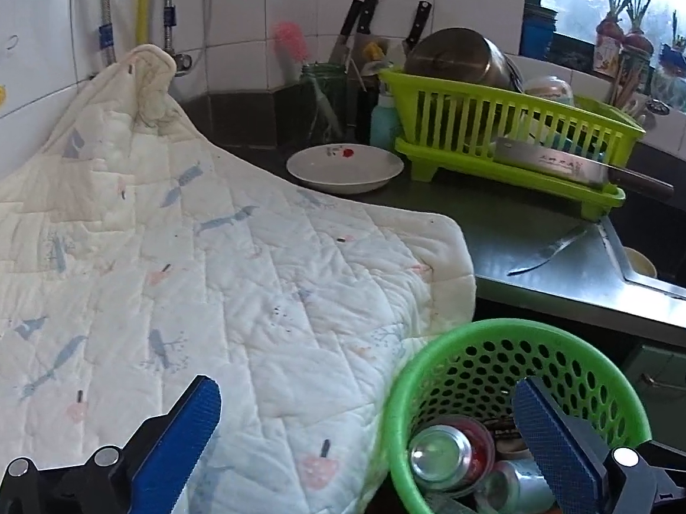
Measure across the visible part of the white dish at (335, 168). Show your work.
Real span ~ 18.2 cm
Opposite edges: (287, 169), (403, 169)
Span in pixels = 403 - 287 = 116 px
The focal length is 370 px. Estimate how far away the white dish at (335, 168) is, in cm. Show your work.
Distance from the camera = focal length * real span / span in pixels = 370 * 18.2 / 116 = 58.1 cm
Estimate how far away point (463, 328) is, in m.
0.368
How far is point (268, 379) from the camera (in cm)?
26.9
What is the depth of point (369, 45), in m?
0.693
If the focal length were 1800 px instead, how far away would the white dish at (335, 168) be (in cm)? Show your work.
Distance from the camera = focal length * real span / span in pixels = 1800 * 18.2 / 116 = 282.4 cm
